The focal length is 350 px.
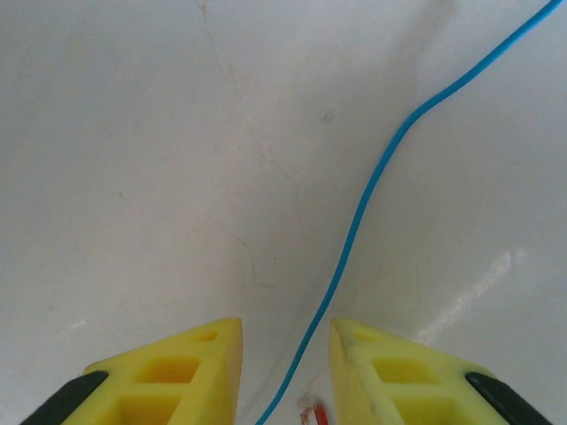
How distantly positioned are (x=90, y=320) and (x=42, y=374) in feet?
0.117

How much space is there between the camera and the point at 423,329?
3.78 inches

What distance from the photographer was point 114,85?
9.4cm

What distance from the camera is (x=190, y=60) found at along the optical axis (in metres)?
0.089

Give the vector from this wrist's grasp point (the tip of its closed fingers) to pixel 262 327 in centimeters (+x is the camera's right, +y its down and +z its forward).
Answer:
(-0.7, 0.1, 1.2)

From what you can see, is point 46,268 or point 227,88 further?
point 46,268

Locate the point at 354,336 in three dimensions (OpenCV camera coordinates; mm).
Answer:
(17, 29, 80)

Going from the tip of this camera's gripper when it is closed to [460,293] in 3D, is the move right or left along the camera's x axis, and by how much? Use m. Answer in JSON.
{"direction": "right", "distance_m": 0.046}

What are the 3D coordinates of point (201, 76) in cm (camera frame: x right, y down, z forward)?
(-2.1, -3.5, 9.0)

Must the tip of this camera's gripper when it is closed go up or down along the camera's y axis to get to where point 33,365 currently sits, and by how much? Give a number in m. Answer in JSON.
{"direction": "down", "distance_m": 0.023}

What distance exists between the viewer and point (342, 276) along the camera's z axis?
0.316 feet

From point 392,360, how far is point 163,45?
0.093m

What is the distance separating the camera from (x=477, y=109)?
3.14 inches

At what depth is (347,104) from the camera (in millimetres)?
85

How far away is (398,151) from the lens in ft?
0.280

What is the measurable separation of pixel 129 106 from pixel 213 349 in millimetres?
68

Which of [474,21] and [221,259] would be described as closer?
[474,21]

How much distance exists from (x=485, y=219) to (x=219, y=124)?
0.236 feet

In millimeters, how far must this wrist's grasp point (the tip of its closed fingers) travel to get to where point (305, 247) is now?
25

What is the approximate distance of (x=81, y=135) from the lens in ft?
0.328

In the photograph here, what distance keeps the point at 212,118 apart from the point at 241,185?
1.9cm

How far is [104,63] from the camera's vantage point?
3.67 inches

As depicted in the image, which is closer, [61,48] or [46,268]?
[61,48]

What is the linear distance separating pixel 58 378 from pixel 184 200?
0.294ft

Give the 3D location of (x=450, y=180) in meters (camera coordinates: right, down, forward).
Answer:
(0.041, -0.008, 0.085)
